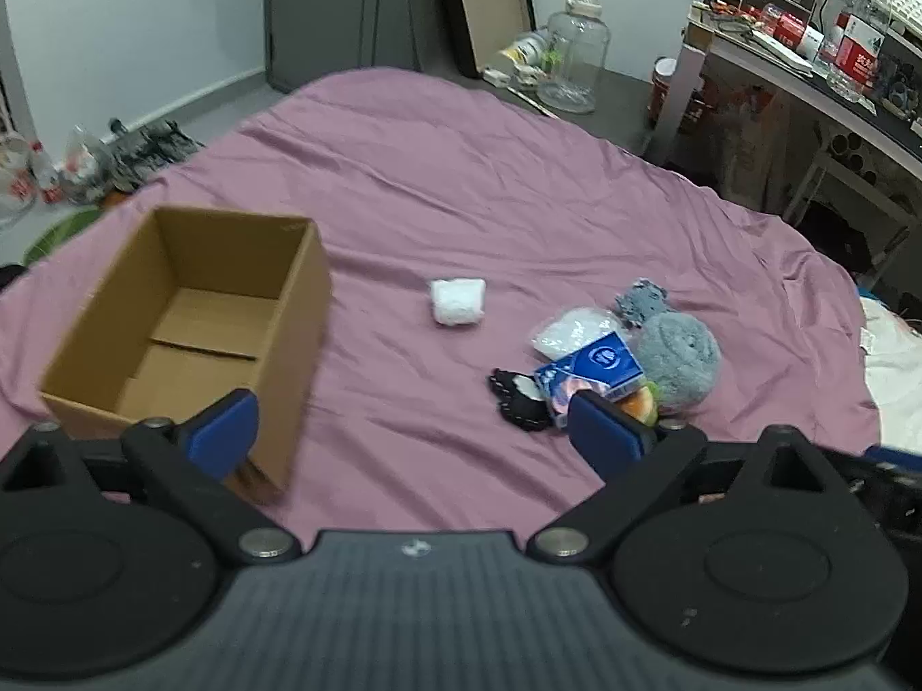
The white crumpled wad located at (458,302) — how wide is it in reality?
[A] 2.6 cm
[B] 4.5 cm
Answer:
B
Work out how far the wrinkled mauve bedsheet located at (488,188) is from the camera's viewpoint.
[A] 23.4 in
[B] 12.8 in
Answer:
A
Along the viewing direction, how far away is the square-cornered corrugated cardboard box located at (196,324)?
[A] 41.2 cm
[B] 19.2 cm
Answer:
A
